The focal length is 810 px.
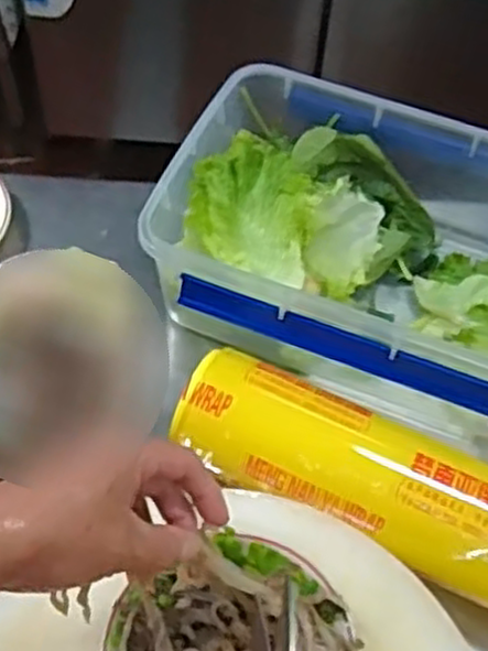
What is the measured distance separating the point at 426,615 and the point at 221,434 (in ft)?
0.596

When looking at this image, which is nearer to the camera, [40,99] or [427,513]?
[427,513]

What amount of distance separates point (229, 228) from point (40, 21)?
35.25 inches

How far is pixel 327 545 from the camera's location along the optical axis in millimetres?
538

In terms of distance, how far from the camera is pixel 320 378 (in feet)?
2.291

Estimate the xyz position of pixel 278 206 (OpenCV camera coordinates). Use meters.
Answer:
(0.028, -0.096, 0.683)

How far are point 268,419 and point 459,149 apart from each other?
0.300 meters

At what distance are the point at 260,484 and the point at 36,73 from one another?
3.585 ft

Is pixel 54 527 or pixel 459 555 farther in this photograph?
pixel 459 555

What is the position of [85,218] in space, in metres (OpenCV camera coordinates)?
(-0.147, -0.097, 0.767)

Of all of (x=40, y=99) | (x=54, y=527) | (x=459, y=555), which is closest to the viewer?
(x=54, y=527)

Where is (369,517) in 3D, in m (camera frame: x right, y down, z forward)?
(0.086, 0.131, 0.545)

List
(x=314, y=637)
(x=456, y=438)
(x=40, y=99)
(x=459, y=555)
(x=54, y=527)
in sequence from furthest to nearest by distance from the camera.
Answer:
1. (x=40, y=99)
2. (x=456, y=438)
3. (x=459, y=555)
4. (x=314, y=637)
5. (x=54, y=527)

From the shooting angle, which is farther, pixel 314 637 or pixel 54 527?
pixel 314 637

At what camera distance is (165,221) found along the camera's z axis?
2.194ft

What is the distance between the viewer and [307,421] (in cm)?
56.2

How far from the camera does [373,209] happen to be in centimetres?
70.3

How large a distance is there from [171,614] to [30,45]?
1177mm

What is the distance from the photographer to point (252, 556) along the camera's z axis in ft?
1.590

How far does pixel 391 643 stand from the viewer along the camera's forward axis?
501mm

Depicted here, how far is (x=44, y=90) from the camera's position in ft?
4.942

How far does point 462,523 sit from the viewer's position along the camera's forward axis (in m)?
0.528

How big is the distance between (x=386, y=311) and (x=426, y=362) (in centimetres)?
14.4
